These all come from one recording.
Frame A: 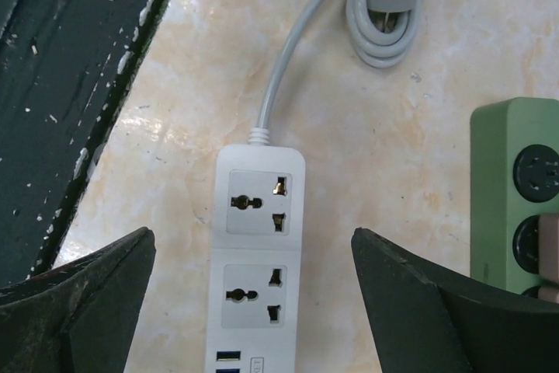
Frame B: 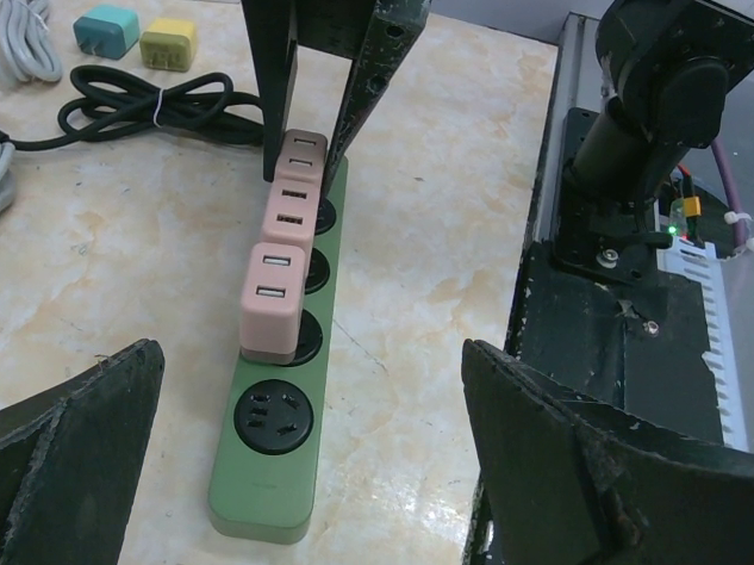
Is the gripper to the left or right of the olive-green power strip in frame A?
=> Left.
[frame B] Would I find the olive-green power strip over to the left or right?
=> Left.
